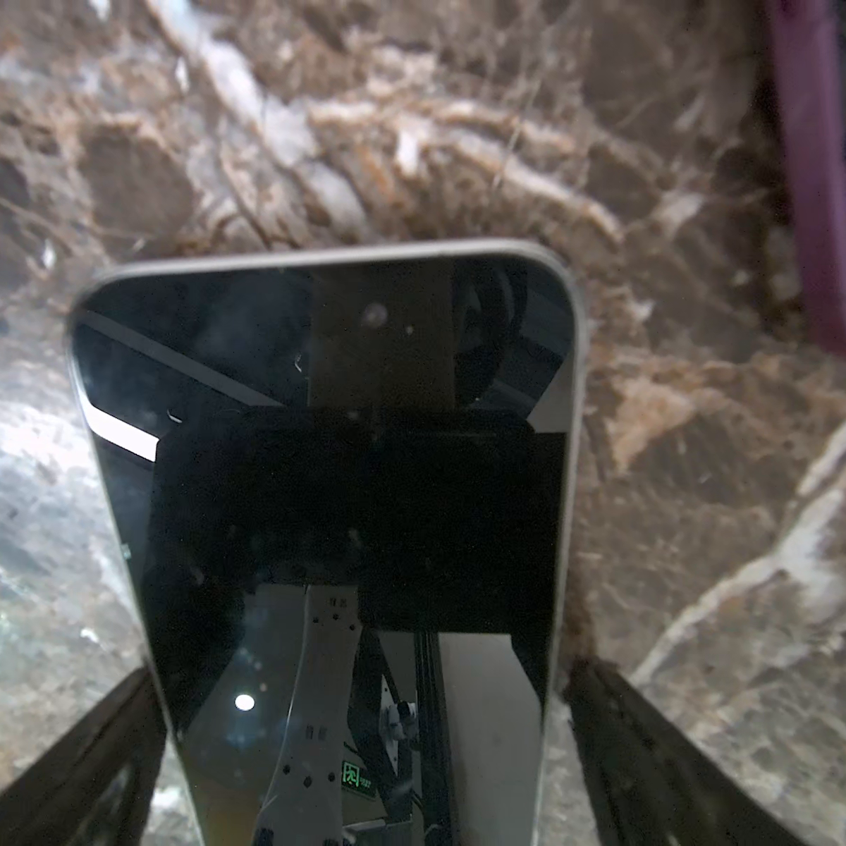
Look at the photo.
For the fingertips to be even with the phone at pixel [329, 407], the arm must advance 0.6 cm.
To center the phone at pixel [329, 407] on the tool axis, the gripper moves 0.5 cm left and 5.6 cm up.
